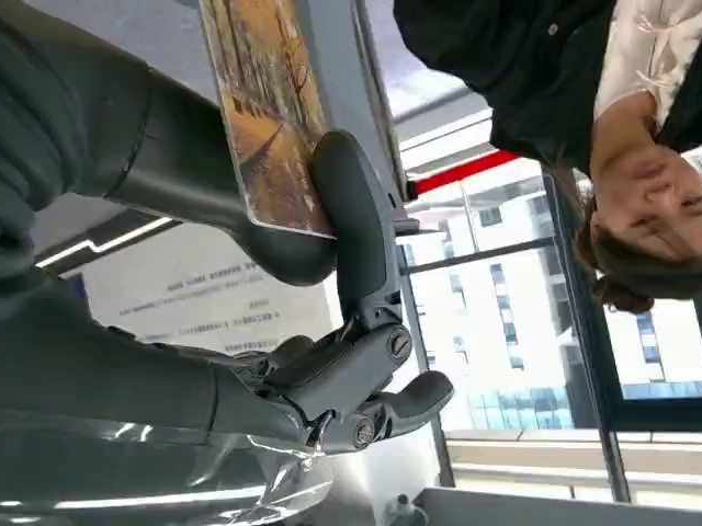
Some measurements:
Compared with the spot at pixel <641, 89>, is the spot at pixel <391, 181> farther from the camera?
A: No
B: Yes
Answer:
B
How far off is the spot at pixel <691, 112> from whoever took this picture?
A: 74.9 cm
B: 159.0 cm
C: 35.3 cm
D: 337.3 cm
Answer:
A
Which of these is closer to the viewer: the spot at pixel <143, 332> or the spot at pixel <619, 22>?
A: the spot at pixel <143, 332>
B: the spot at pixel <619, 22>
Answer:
B
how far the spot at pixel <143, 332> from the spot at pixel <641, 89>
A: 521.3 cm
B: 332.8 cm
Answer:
A
